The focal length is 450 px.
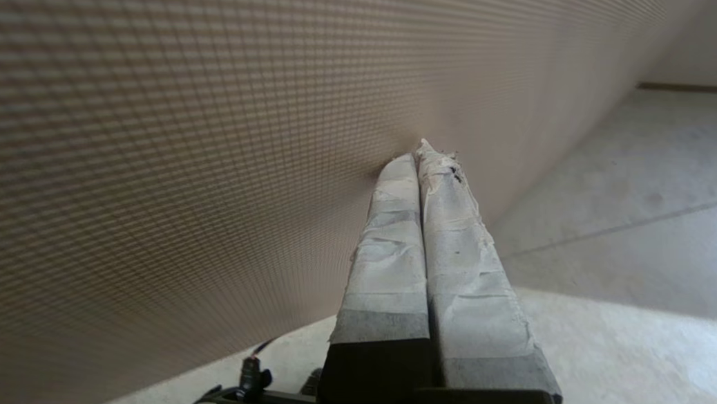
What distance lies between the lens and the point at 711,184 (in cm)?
67.9

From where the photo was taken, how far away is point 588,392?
0.695 m

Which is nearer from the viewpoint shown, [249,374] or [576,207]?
[249,374]

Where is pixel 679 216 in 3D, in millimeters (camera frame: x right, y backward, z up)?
(516, -686, -23)

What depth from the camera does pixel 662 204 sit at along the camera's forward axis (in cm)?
69.4

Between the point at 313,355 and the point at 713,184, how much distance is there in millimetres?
724

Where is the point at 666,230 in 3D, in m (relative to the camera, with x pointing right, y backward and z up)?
(0.495, -0.688, -0.046)

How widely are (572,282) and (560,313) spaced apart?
5.4cm

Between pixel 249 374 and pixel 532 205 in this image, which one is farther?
pixel 532 205

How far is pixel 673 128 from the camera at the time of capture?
0.705 meters

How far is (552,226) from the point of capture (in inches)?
29.00

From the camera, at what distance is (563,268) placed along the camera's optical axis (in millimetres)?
722

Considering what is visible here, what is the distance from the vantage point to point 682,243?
2.232 feet

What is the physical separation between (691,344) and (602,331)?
0.128m

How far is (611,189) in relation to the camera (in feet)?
2.356

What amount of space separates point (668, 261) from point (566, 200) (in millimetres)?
178

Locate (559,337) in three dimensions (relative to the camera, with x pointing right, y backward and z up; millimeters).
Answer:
(329, -715, -221)

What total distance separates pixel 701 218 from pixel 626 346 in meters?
0.237

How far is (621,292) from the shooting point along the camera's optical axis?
69.5cm

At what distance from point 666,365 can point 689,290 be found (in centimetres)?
12.3
